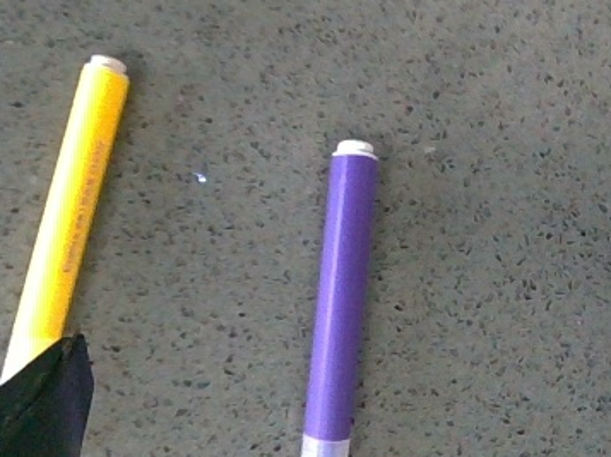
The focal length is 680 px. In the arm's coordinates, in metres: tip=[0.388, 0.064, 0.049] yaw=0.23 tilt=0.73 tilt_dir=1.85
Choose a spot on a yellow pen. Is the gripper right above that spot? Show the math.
Yellow pen: pixel (72, 206)
Spot straight below the gripper: (327, 358)
Error right in the picture: about -0.086 m
Error up in the picture: about 0.047 m
Picture right, in the arm's axes = (cos(yaw), sin(yaw)) = (cos(0.23), sin(0.23)) = (0.974, 0.228)
Picture up, in the arm's axes = (-sin(yaw), cos(yaw)) = (-0.228, 0.974)
Move = error right * picture right + error up * picture up = -0.086 * (0.974, 0.228) + 0.047 * (-0.228, 0.974) = (-0.094, 0.026) m
New position = tip + move = (0.388, 0.064) + (-0.094, 0.026) = (0.294, 0.090) m
Distance to move = sqrt((-0.094)^2 + 0.026^2) = 0.098 m
Lined up (within 0.02 m)? 0.098 >= 0.02, so no
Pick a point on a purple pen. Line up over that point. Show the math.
Purple pen: pixel (343, 307)
Spot straight below the gripper: (327, 358)
Error right in the picture: about 0.005 m
Error up in the picture: about 0.016 m
Picture right, in the arm's axes = (cos(yaw), sin(yaw)) = (cos(0.23), sin(0.23)) = (0.974, 0.228)
Picture up, in the arm's axes = (-sin(yaw), cos(yaw)) = (-0.228, 0.974)
Move = error right * picture right + error up * picture up = 0.005 * (0.974, 0.228) + 0.016 * (-0.228, 0.974) = (0.001, 0.017) m
New position = tip + move = (0.388, 0.064) + (0.001, 0.017) = (0.389, 0.081) m
Distance to move = sqrt(0.001^2 + 0.017^2) = 0.017 m
Lined up to begin with (within 0.02 m)? 0.017 < 0.02, so yes
